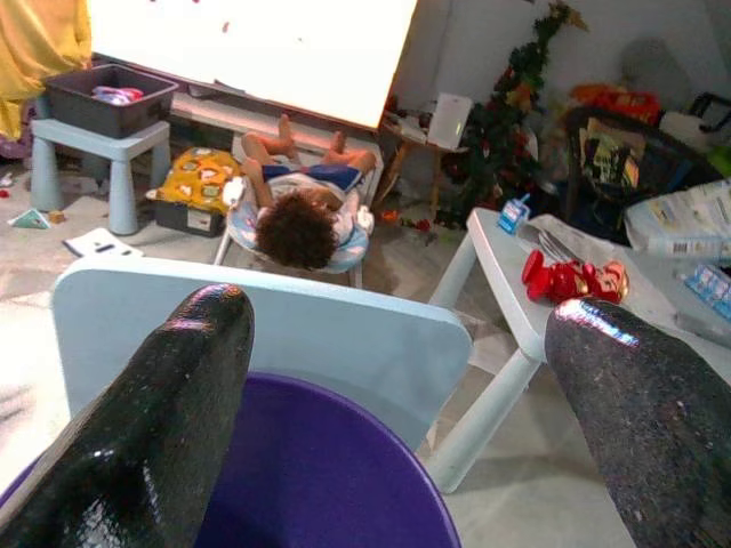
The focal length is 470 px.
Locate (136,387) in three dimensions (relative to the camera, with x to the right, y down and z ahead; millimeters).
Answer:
(-32, 15, 63)

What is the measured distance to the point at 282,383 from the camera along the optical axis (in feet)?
1.232

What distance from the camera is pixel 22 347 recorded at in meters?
0.991

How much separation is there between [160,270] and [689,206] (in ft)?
5.252

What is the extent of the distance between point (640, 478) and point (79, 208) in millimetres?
1667

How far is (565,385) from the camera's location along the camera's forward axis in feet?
0.310

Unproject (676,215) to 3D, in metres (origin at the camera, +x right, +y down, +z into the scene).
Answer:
(0.965, -0.188, 1.447)

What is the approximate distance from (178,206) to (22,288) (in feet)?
1.512

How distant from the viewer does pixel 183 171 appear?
1.475m

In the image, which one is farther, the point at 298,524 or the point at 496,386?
the point at 496,386

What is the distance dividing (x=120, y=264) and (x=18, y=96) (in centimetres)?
114.7

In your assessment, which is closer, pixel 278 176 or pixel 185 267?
pixel 185 267

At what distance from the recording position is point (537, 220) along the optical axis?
1.177 m

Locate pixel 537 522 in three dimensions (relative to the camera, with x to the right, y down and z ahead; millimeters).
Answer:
(362, 532, 993)

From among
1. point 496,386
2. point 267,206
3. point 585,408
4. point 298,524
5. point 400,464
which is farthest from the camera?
point 267,206

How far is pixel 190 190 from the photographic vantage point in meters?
1.430

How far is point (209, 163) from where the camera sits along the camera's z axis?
1528mm

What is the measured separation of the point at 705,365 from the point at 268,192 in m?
1.317

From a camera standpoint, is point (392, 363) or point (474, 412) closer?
point (392, 363)

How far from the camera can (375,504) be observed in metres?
0.389

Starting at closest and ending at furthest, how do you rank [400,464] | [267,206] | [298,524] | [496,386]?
[400,464] < [298,524] < [496,386] < [267,206]

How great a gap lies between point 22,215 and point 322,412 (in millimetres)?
1367

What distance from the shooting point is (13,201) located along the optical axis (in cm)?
136.5
